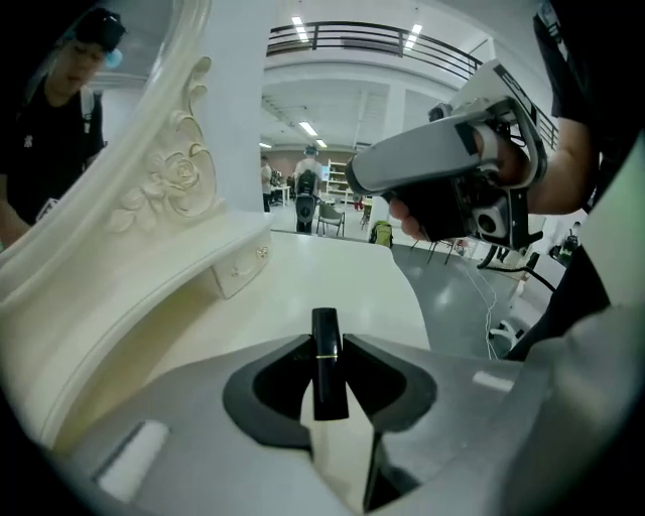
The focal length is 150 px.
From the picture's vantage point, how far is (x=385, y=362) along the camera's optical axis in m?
0.065

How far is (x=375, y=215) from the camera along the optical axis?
2.406 m

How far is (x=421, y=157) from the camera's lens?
0.063 metres

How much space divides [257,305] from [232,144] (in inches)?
15.90

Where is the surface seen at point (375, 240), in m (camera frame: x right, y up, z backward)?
(0.806, 0.299, -2.312)

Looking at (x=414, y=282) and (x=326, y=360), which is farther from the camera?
(x=414, y=282)

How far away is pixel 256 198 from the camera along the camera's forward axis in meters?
0.521

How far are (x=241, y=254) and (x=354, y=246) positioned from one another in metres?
0.291

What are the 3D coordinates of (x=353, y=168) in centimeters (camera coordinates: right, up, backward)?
(1.6, 5.1, -7.7)

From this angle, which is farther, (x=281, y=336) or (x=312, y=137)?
(x=312, y=137)

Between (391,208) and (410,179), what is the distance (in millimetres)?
42

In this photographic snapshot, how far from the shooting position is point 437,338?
3.321 ft

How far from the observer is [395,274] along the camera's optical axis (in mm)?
310

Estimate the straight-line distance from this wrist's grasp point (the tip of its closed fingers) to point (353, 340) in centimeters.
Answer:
1.9

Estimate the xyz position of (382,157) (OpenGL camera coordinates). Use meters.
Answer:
(0.030, 0.053, -0.068)

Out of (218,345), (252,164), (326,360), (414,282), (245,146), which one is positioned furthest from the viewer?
(414,282)

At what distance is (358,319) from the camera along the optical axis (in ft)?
0.672

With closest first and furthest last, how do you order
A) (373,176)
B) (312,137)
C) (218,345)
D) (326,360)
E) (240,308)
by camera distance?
(373,176)
(326,360)
(218,345)
(240,308)
(312,137)

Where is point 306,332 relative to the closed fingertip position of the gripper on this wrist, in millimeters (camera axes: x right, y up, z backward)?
(-30, -40, -73)

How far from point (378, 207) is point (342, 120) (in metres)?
2.573

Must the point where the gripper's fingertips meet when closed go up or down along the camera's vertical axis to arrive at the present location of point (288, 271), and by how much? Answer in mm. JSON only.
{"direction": "up", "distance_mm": 29}

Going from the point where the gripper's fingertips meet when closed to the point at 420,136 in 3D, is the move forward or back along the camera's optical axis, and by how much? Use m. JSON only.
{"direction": "back", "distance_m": 0.052}

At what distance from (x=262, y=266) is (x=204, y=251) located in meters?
0.129

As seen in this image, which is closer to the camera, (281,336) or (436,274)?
(281,336)

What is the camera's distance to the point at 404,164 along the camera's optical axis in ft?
0.219

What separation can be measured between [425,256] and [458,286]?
748 mm

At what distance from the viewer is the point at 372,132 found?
3259 millimetres
